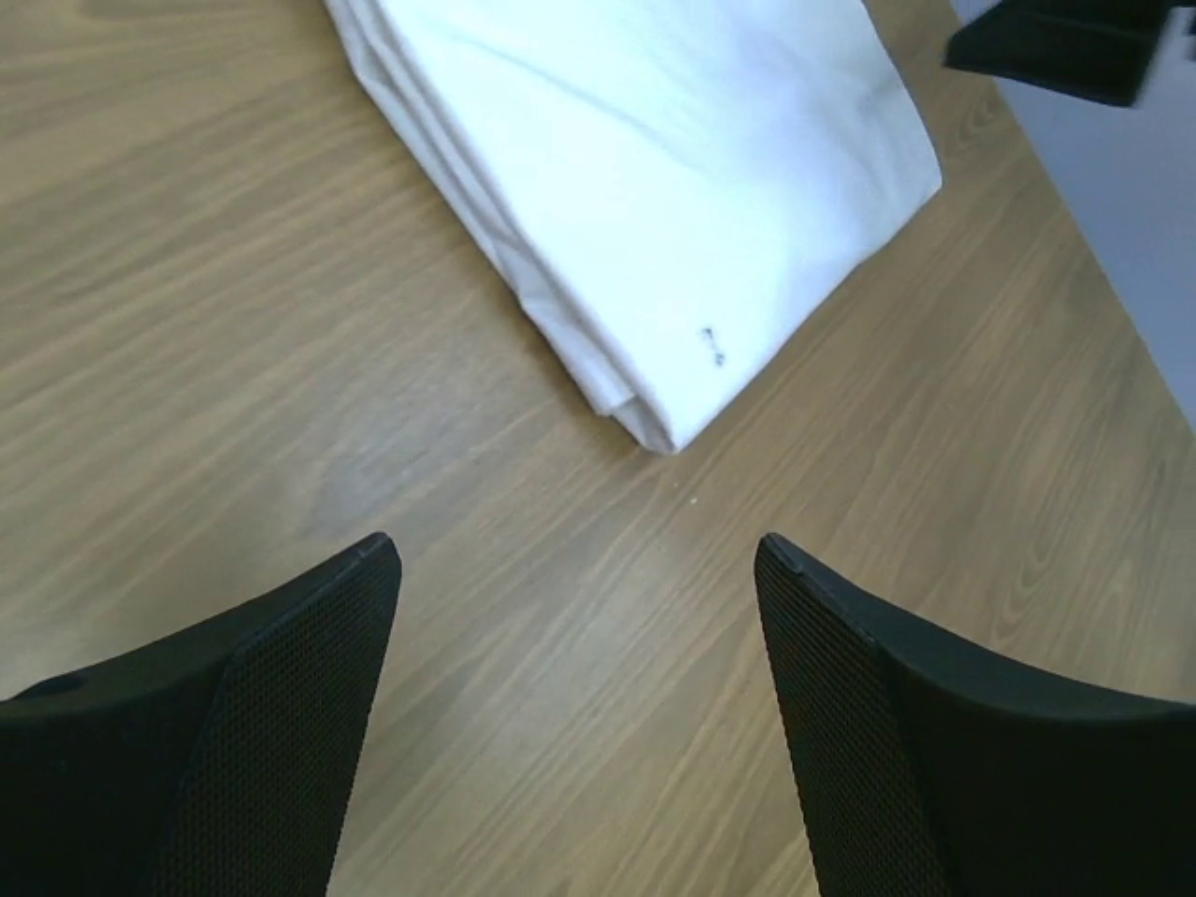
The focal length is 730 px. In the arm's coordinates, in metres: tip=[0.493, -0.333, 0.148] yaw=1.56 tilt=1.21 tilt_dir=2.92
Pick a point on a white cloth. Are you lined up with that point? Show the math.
White cloth: at (669, 169)
Where the gripper would land if it went straight down: (415, 595)
Offset right in the image ≈ 0.080 m
Offset up in the image ≈ 0.171 m
Image right, in the arm's axes = (cos(yaw), sin(yaw)) = (cos(1.56), sin(1.56)) = (0.011, 1.000)
Image up, in the arm's axes = (-sin(yaw), cos(yaw)) = (-1.000, 0.011)
Move = offset right × image right + offset up × image up = 0.080 × (0.011, 1.000) + 0.171 × (-1.000, 0.011) = (-0.170, 0.082) m
Target = tip + move = (0.493, -0.333) + (-0.170, 0.082) = (0.323, -0.251) m
Length of the move = √((-0.170)² + 0.082²) = 0.189 m
Lined up (within 0.02 m)? 0.189 ≥ 0.02, so no
